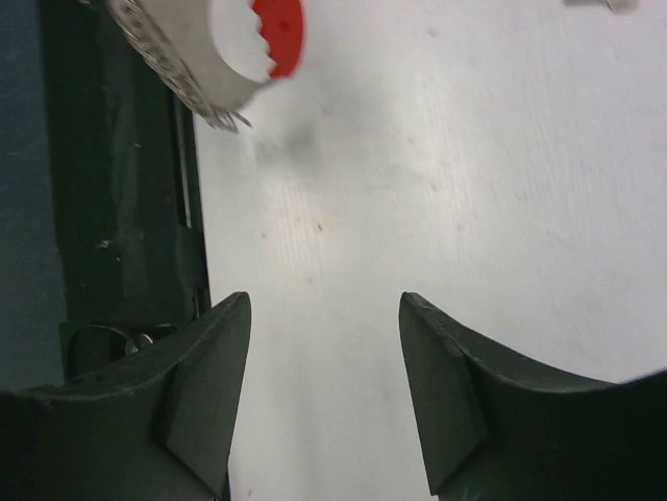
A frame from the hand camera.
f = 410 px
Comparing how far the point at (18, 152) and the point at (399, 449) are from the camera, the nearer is the point at (399, 449).
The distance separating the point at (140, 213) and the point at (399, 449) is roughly 12.3 inches.
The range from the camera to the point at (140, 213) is 15.2 inches.
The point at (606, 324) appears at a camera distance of 12.2 inches.
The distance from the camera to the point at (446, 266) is 13.1 inches.
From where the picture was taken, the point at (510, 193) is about 12.8 inches away.
